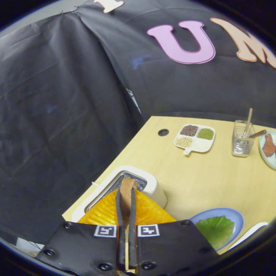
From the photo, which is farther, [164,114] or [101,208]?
[164,114]

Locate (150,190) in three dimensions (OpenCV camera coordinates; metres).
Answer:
(0.024, 0.113, 0.217)

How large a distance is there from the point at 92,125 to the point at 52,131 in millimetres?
245

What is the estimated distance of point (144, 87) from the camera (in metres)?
0.720

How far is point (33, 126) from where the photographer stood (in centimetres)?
49.5

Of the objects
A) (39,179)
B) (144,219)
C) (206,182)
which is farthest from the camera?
(39,179)

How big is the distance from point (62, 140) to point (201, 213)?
2.426 feet

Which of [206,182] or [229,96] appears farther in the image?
[229,96]

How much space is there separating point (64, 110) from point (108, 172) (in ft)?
1.509

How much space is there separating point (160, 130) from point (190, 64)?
17.04 inches

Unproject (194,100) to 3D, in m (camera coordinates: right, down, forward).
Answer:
(0.311, -0.239, 0.610)

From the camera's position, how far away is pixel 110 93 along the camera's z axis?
74.7 cm

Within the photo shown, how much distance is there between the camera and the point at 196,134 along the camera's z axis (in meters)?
0.487

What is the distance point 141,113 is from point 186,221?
33.62 inches

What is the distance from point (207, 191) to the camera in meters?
0.300

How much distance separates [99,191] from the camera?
0.250 m

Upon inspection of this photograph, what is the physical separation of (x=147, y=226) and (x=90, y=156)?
0.755 meters

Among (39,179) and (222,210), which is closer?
(222,210)

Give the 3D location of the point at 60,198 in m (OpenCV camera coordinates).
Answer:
(-0.512, 0.464, 0.625)

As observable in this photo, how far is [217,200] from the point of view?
264 mm

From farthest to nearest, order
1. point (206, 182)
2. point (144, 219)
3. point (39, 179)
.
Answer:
point (39, 179), point (206, 182), point (144, 219)

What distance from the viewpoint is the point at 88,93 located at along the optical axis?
0.691 metres

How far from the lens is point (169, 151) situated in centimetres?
49.8
